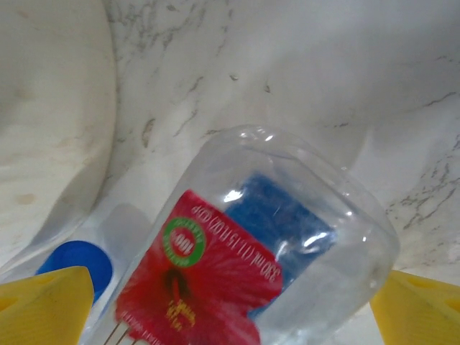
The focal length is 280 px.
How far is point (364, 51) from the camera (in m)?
0.096
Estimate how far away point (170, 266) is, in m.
0.075
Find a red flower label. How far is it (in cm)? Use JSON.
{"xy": [205, 272], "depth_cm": 7.2}
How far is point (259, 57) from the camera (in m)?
0.109
